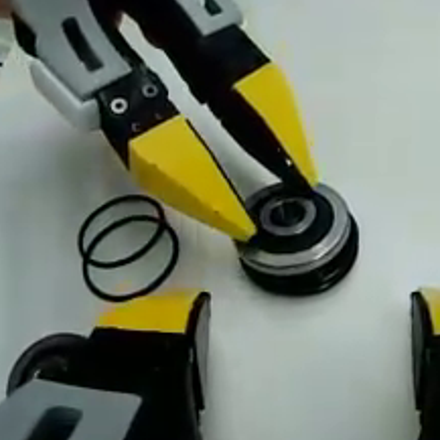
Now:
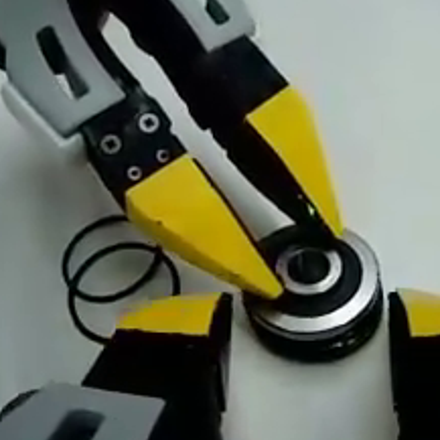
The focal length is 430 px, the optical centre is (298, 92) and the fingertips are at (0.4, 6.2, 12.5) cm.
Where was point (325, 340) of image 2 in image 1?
[302, 275]
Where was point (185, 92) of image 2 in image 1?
[186, 74]
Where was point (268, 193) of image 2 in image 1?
[252, 151]
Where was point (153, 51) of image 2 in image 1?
[160, 45]
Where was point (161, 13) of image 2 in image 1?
[164, 7]
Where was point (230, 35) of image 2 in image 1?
[221, 23]
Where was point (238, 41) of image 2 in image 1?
[228, 28]
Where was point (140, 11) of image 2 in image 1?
[148, 7]
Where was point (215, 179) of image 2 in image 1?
[205, 138]
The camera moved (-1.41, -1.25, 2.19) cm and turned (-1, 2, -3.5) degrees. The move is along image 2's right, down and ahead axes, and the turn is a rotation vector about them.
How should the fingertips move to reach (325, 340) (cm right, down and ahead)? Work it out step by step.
Same point in image 1: (302, 275)
Lens distortion: too large to triangulate
Estimated depth ~ 10.5 cm
Right of the camera ~ 0.8 cm
Down from the camera ~ 6.9 cm
Offset = (right, down, depth) - fingertips = (0.8, 6.9, 10.5) - (0.4, 6.2, 12.5) = (0.4, 0.7, -2.0) cm
Is that point where the fingertips would close? yes
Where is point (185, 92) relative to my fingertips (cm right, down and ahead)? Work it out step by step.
Same point in image 1: (186, 74)
Lens distortion: small
Corrected for the turn = (186, 74) rotated by (1, -2, 3.5) degrees = (171, 59)
Disparity in y = 59 - 92 = -33 px
Pixels from centre = 59 - 92 = -33 px
Depth = (focal length * move down - pixels from centre * move ahead) / disparity = (430 * (-1.25) - (-33) * 2.19) / (-33) = (-537.5 - (-72.27)) / (-33) = -465.23 / (-33) = 14.1 cm
Right of the camera = (x - centre x) * depth / focal length = (185 - 298) * 14.1 / 430 = -3.7 cm
Down from the camera = (y - centre y) * depth / focal length = (92 - 92) * 14.1 / 430 = 0.0 cm
Offset = (right, down, depth) - fingertips = (-3.7, 0.0, 14.1) - (0.4, 6.2, 12.5) = (-4.1, -6.2, 1.6) cm
Is that point where the fingertips would close? no
